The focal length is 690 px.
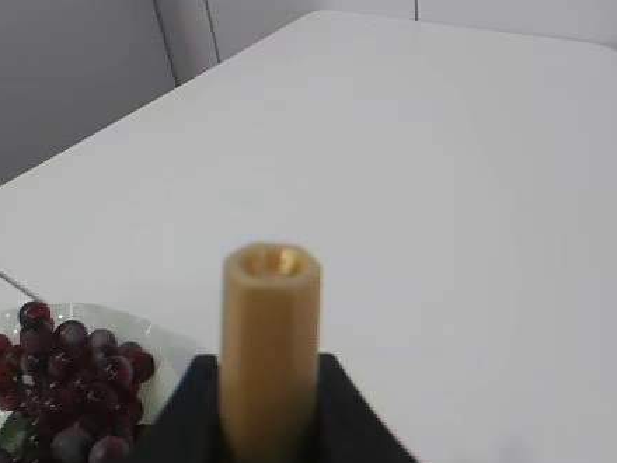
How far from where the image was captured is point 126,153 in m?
0.720

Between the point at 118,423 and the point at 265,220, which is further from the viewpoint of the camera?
the point at 265,220

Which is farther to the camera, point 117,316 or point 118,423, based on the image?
point 117,316

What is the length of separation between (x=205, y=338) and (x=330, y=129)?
29.7 centimetres

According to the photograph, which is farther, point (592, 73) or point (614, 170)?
point (592, 73)

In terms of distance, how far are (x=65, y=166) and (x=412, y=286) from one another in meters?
0.417

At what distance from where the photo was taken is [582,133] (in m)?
0.620

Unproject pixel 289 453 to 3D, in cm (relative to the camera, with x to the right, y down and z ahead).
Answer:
(-0.3, 3.0, 9.3)

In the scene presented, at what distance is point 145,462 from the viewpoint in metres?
0.082

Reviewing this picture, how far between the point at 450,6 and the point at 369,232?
42.9 cm

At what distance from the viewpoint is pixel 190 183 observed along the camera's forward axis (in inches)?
25.64

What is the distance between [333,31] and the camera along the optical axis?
0.911 meters

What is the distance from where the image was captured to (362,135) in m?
0.677

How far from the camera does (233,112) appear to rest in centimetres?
76.1

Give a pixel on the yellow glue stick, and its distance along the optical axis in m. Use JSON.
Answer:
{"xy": [267, 343], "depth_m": 0.087}

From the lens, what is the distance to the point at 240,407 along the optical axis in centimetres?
9.1

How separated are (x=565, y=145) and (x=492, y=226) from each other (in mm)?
131

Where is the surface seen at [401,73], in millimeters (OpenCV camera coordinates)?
(103, -176, 776)
